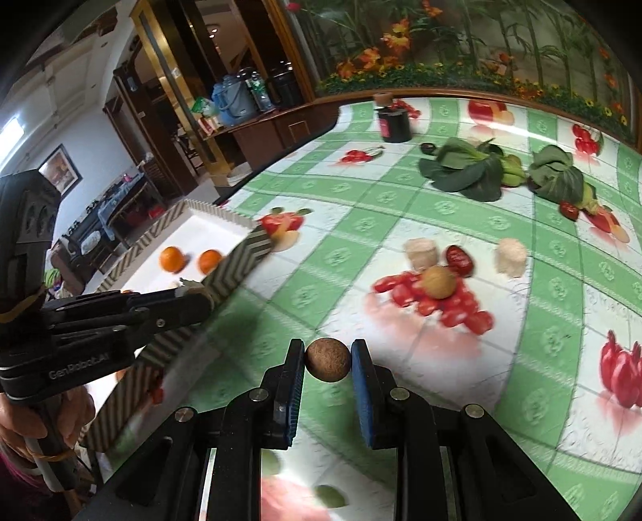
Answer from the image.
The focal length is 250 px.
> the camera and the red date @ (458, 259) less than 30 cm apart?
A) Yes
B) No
A) Yes
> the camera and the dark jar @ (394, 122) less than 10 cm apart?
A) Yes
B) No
B) No
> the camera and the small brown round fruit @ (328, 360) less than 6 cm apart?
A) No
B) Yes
A) No
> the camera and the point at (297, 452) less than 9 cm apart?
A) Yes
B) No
B) No
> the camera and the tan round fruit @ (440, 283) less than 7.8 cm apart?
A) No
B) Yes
A) No
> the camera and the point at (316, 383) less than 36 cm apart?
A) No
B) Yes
B) Yes
